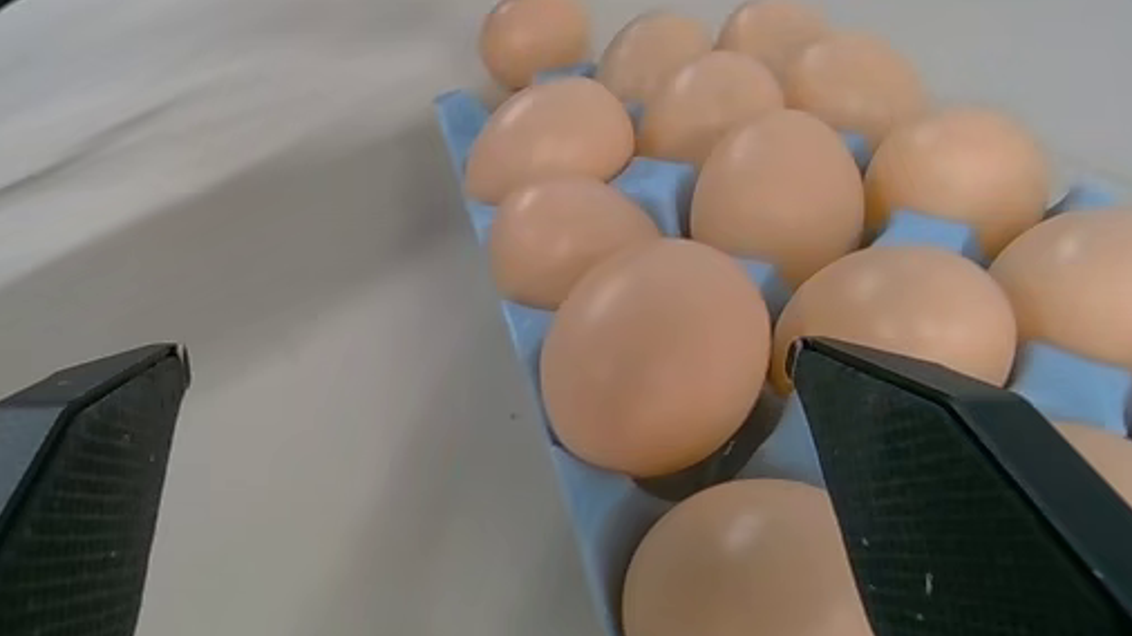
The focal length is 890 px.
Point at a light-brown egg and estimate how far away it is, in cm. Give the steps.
Location: (781, 182)
Opposite edges: (710, 156), (862, 229)
Apparent span = sqrt((862 - 710)**2 + (229 - 156)**2) = 169 px
Physical span ~ 4.0 cm
Distance = focal length * physical span / apparent span = 890 * 4.0 / 169 = 21.1 cm
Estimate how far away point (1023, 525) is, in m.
0.065
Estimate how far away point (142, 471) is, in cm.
8.8
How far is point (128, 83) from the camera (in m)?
0.448
